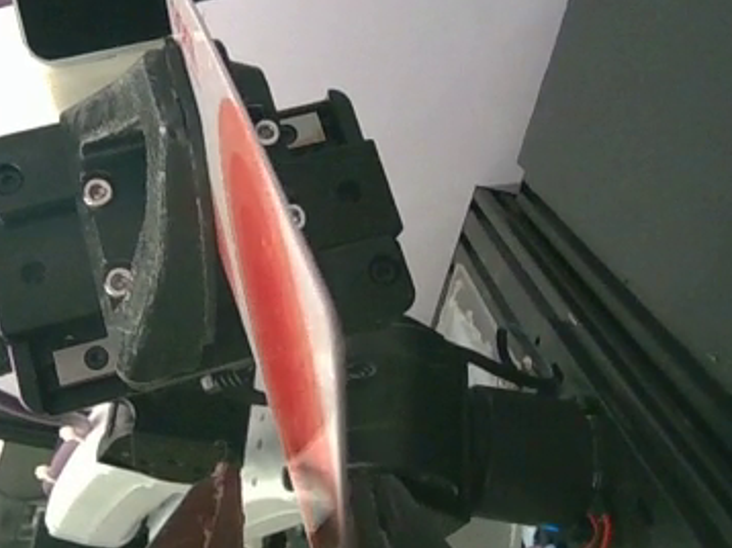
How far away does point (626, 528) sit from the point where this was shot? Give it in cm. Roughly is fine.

36 centimetres

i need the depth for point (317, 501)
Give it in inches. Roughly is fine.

3 inches

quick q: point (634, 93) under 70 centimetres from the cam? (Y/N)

Y

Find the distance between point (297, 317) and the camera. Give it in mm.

84 millimetres

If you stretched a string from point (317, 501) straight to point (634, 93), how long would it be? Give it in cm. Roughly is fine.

41 centimetres

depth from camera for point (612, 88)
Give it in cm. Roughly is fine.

47 centimetres

